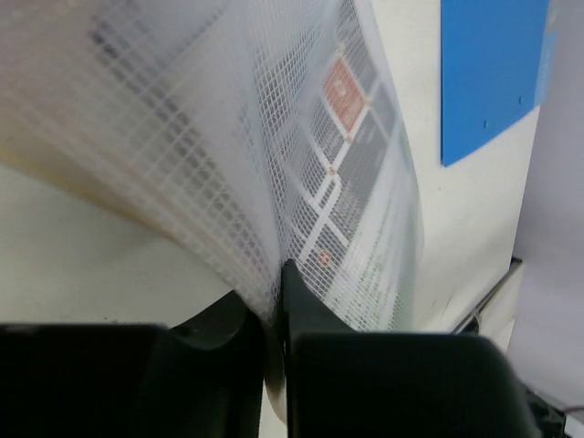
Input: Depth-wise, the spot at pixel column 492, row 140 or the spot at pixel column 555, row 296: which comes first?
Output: the spot at pixel column 492, row 140
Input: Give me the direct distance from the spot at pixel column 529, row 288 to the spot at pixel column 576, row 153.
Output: 268 millimetres
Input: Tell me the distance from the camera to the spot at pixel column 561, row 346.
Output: 670 millimetres
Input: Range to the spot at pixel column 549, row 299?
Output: 651 millimetres
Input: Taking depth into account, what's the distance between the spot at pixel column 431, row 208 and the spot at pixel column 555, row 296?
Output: 465 millimetres
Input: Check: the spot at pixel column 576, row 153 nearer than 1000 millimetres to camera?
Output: yes
